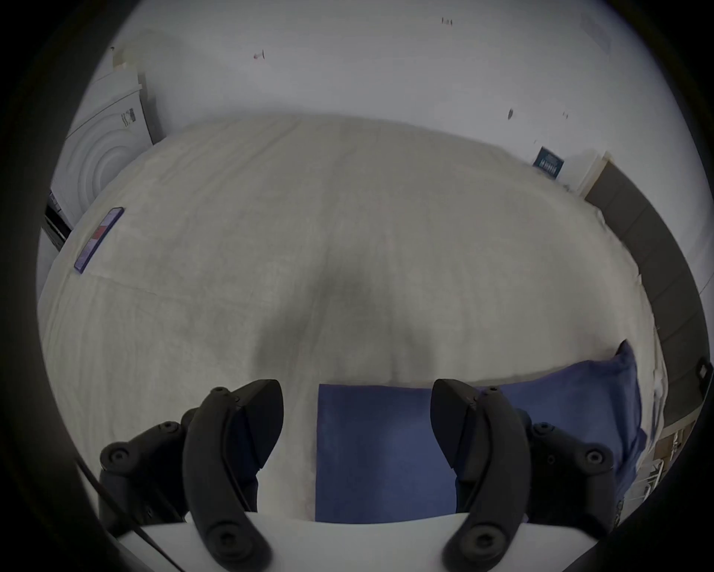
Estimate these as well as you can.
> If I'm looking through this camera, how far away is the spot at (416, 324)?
It's 0.175 metres away.
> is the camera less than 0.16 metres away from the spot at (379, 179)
No.
